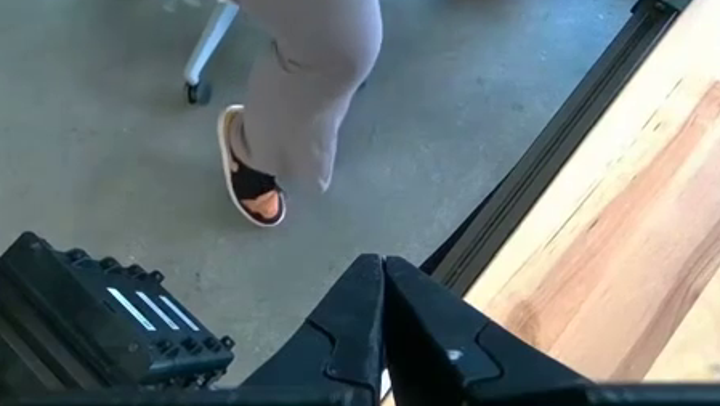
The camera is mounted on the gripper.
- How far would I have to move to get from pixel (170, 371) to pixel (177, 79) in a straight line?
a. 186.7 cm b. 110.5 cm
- b
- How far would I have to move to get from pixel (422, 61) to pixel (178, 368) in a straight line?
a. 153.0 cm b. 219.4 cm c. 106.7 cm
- c
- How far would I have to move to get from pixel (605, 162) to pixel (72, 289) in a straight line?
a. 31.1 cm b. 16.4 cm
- a
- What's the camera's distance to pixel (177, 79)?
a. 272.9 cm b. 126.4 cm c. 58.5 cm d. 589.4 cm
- b
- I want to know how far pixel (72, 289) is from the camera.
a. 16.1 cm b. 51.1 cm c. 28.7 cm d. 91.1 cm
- c
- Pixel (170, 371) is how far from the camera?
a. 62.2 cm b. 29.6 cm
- b
